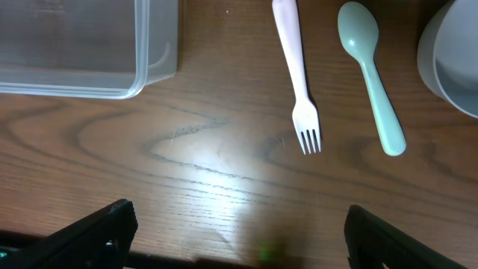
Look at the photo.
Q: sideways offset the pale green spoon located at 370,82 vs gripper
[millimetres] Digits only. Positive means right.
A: 130
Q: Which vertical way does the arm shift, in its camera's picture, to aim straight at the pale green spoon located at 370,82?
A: up
